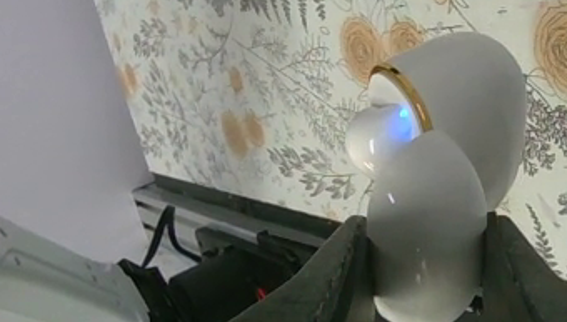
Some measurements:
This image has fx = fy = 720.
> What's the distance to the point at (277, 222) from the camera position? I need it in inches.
Looks like 23.1 in.
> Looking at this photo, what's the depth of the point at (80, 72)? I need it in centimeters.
The point at (80, 72) sits about 88.8 cm away.
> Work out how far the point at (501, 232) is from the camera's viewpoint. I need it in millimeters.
Maybe 122 mm.
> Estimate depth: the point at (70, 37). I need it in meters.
Close to 0.879 m.
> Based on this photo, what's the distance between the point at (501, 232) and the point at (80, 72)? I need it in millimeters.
Looks like 819 mm.
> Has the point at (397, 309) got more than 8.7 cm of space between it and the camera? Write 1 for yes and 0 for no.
1
